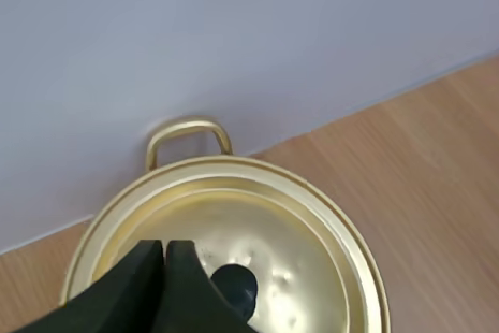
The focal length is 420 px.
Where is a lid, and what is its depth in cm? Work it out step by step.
Location: (250, 215)
Endpoints: (111, 200), (386, 309)
Size in the image = √((386 - 111)² + (309 - 200)²) = 296 px
Physical size ≈ 16.3 cm
Distance = focal length · physical size / size in the image = 420 · 16.3 / 296 = 23.1 cm
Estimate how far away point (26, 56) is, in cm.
16.3
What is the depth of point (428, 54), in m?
0.351
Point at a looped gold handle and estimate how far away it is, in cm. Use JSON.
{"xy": [186, 126], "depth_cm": 25.0}
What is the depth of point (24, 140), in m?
0.205
